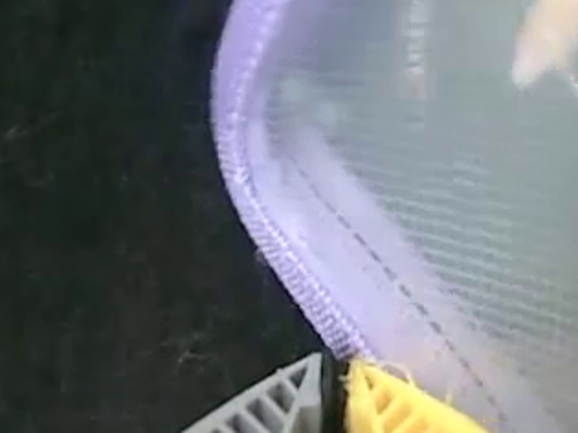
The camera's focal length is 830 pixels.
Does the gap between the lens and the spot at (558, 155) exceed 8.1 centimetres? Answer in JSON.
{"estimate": true}
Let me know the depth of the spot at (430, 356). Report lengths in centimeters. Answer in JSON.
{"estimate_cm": 13.8}
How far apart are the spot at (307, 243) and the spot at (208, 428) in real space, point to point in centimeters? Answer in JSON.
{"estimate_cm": 3.6}
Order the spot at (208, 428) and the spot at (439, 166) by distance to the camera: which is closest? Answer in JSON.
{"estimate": "spot at (208, 428)"}
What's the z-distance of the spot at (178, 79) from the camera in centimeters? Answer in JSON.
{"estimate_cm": 14.0}
